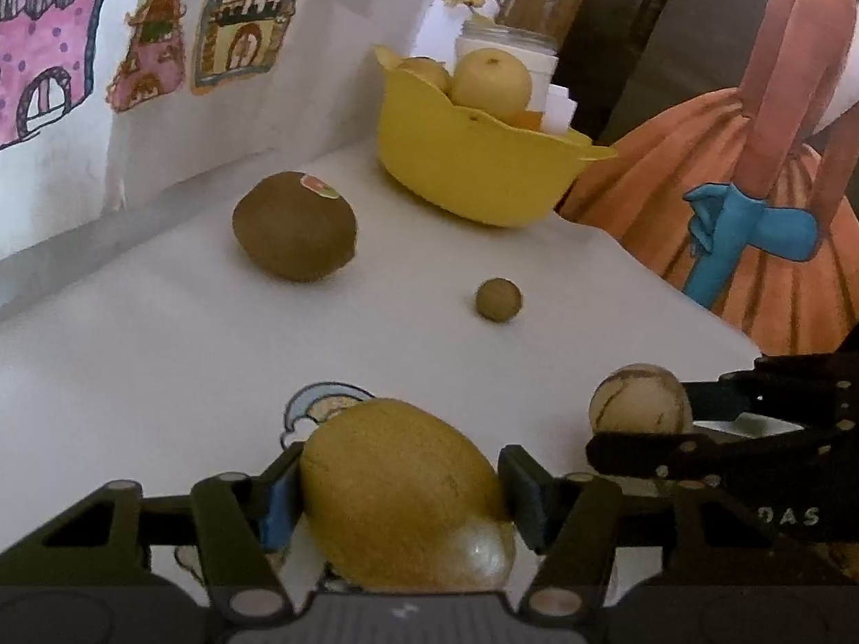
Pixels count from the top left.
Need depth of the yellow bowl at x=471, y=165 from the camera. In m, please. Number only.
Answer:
0.354
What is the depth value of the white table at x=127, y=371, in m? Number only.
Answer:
0.176
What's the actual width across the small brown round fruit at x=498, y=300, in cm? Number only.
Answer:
3.0
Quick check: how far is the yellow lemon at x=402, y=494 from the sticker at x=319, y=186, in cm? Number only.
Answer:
17.7
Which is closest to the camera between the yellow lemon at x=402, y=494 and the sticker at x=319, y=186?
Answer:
yellow lemon
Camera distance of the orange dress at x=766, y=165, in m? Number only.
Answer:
0.603
